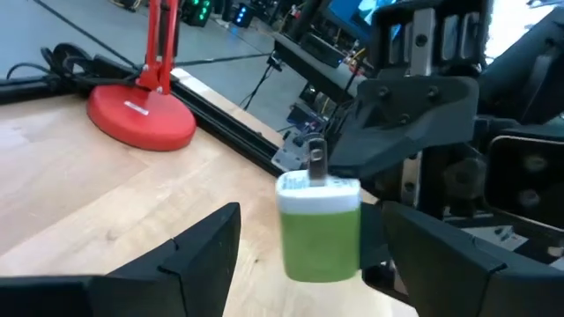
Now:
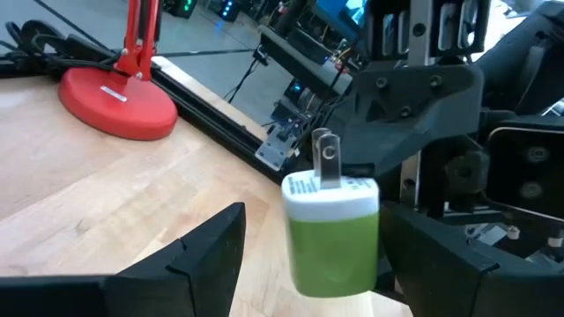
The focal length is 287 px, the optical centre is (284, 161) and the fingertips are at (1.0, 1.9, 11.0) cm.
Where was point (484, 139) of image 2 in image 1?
[485, 147]
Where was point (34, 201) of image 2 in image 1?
[69, 213]
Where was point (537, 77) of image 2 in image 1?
[543, 86]
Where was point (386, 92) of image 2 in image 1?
[388, 99]
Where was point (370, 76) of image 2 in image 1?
[373, 84]
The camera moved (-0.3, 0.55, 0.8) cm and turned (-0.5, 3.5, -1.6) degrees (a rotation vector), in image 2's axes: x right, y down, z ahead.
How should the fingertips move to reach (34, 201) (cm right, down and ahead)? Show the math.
Same point in image 1: (69, 213)
Lens distortion: small
Corrected for the turn = (69, 213) rotated by (0.5, -3.5, 1.6) degrees = (39, 206)
Shift in x = 39 - 34 = 5 px, too small to triangulate
Depth by eye: about 24.0 cm
Right of the camera: about -21.2 cm
Down from the camera: about 3.4 cm
From the fingertips = (right, down, depth) - fingertips = (-21.2, 3.4, 24.0) - (1.0, 1.9, 11.0) = (-22.2, 1.5, 13.0) cm
If I closed now, would that point be between the fingertips? no
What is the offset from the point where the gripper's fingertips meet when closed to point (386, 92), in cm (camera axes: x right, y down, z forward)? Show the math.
Same point in image 1: (388, 99)
Lens distortion: small, but the shift is too small to rely on once the turn is undone
Depth by eye: about 14.0 cm
Right of the camera = (x - centre x) * depth / focal length = (386 - 284) * 14.0 / 287 = 5.0 cm
Down from the camera = (y - centre y) * depth / focal length = (92 - 161) * 14.0 / 287 = -3.4 cm
From the fingertips = (right, down, depth) - fingertips = (5.0, -3.4, 14.0) - (1.0, 1.9, 11.0) = (4.0, -5.3, 3.0) cm
If I closed now, would that point be between the fingertips? no
